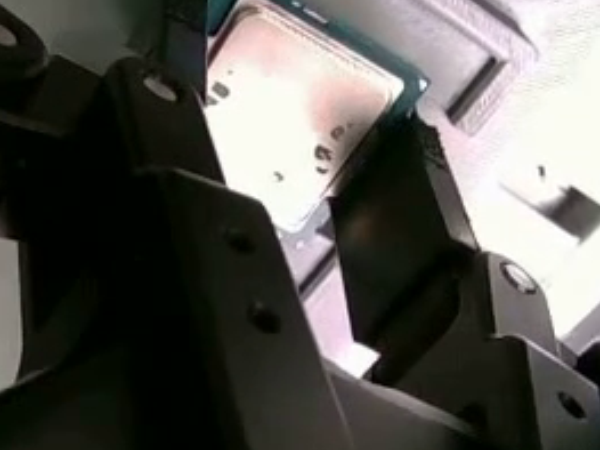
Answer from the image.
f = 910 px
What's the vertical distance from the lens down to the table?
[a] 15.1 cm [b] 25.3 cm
[a]

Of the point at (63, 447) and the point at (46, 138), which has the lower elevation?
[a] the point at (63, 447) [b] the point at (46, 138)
[b]

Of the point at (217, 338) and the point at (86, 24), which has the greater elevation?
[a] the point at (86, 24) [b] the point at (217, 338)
[b]

